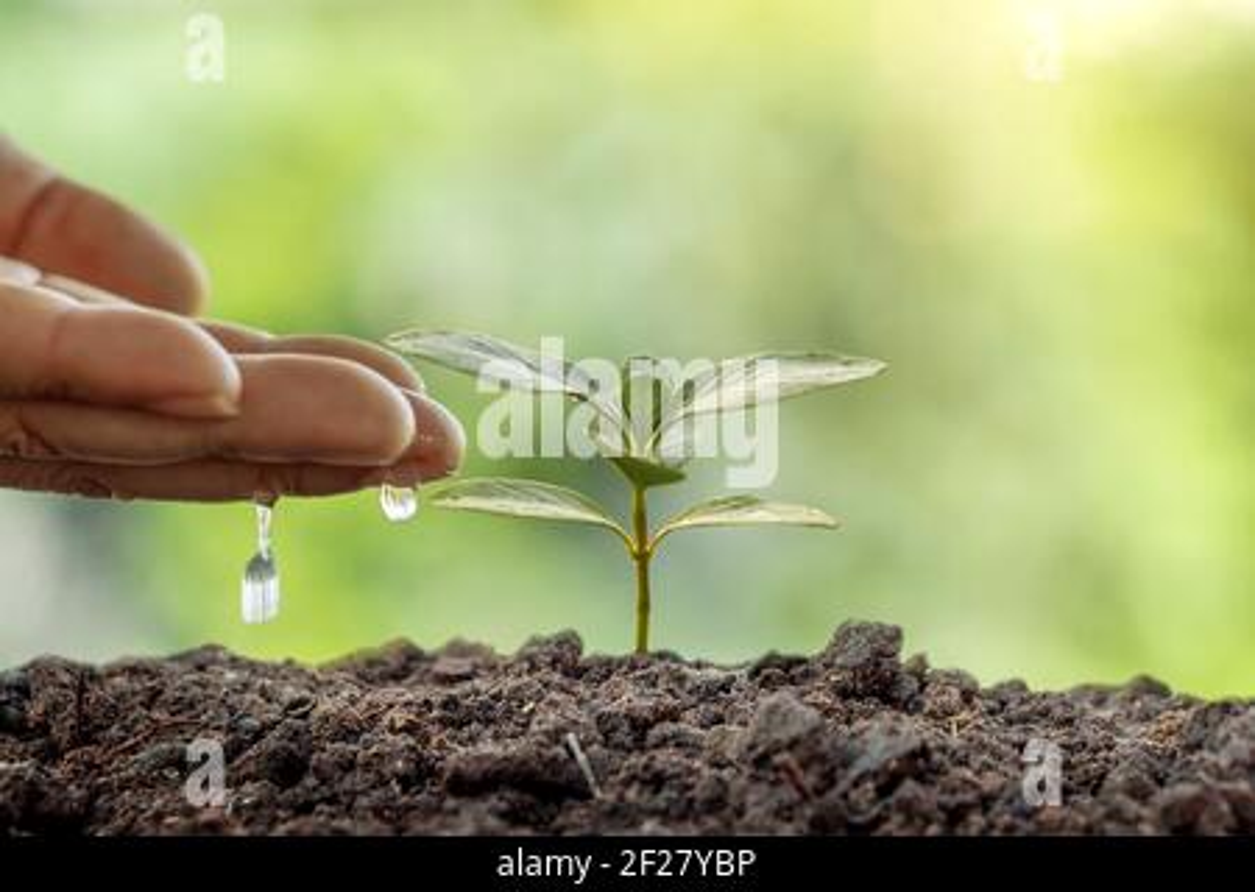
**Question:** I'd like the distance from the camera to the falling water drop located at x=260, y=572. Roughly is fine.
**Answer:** Approx. 369mm

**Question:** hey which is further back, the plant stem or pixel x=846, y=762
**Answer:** The plant stem

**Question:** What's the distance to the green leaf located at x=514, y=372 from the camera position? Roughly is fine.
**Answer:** Approx. 370mm

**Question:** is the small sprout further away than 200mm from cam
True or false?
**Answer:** True

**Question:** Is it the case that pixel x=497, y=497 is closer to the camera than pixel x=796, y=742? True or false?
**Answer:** False

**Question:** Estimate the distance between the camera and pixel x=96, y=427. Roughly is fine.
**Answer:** Approx. 337mm

